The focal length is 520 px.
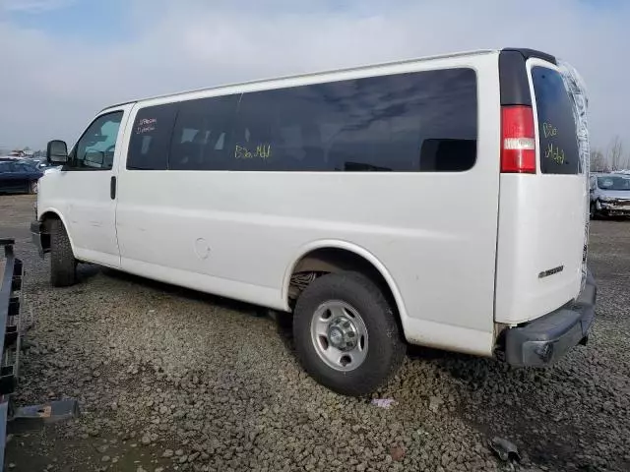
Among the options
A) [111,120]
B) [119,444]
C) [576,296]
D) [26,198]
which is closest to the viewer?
[119,444]

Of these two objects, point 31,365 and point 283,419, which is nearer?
point 283,419

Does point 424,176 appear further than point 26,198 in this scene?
No

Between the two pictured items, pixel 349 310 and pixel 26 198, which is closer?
pixel 349 310

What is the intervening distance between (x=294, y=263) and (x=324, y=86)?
51.2 inches

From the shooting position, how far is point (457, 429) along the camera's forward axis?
3.25 meters

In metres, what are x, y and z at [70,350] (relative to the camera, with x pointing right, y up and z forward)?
(-2.03, -0.95, 4.34)

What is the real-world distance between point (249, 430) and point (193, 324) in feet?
6.52

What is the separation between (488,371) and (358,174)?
6.24 ft

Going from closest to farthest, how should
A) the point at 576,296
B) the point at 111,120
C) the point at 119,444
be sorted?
the point at 119,444, the point at 576,296, the point at 111,120

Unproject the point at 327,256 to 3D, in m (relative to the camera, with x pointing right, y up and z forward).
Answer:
(0.09, -0.15, 3.80)

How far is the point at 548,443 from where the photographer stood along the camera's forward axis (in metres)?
3.11

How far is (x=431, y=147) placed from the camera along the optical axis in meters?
3.18

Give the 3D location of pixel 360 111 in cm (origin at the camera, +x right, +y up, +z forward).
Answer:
(31, 84, 353)

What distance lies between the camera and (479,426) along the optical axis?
330 cm

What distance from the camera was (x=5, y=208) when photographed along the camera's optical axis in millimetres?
19141

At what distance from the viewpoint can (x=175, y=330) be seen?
4.84 m

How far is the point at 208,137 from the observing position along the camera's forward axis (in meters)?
4.47

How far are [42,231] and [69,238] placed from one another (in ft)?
2.02

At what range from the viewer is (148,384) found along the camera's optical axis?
379 cm

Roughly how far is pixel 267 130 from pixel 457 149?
1.57 meters

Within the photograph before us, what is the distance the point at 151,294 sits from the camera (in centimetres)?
604

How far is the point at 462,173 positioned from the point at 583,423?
5.91 feet
